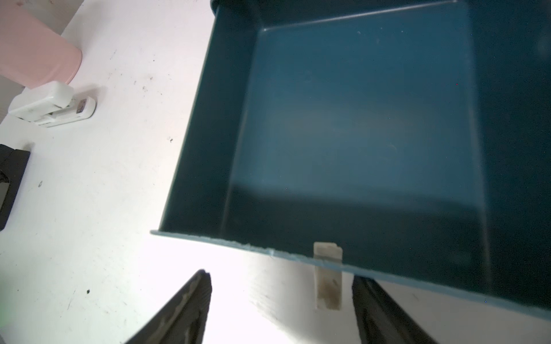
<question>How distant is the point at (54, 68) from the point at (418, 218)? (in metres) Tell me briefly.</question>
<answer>The distance from the point at (418, 218) to the point at (54, 68) is 0.479 m.</answer>
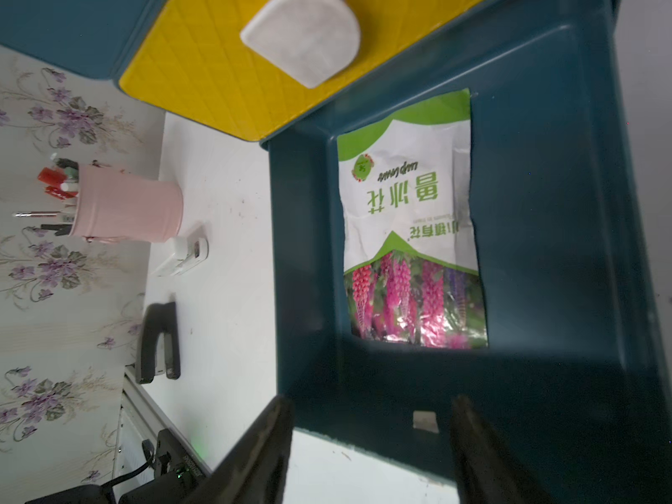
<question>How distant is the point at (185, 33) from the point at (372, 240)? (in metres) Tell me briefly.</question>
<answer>The distance from the point at (372, 240) to the point at (185, 33) is 0.147 m.</answer>
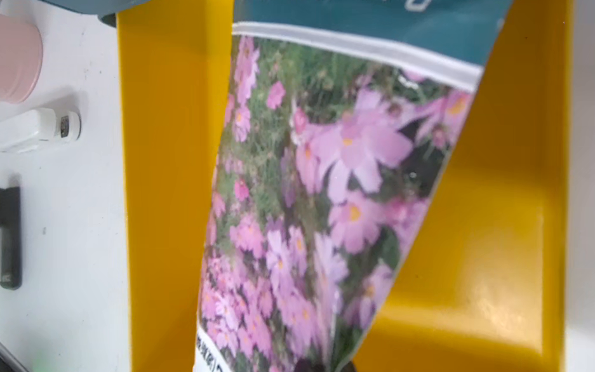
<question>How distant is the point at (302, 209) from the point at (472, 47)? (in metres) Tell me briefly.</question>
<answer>The distance from the point at (472, 47) to the point at (302, 209) is 0.053 m.</answer>
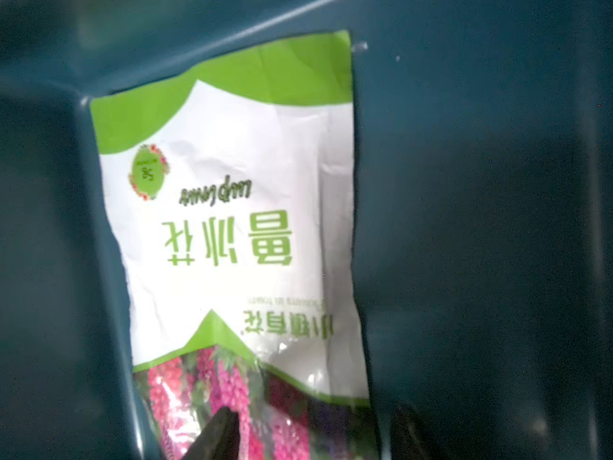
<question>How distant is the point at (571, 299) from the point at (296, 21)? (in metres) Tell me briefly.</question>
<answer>The distance from the point at (296, 21) to the point at (571, 299) is 0.105 m.</answer>
